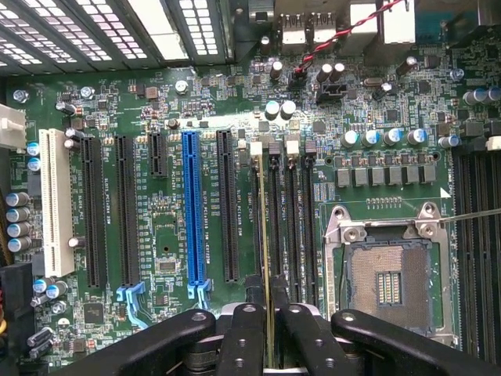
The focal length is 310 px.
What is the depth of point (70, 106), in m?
0.185
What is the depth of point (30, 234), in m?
0.190
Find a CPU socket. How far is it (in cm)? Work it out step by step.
Pixel: (389, 277)
Edges: (347, 288), (430, 287)
Apparent size = sqrt((430 - 347)**2 + (288 - 287)**2) = 83 px
Physical size ~ 5.1 cm
Depth = focal length * physical size / apparent size = 310 * 5.1 / 83 = 19.0 cm
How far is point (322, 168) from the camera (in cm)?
19.0
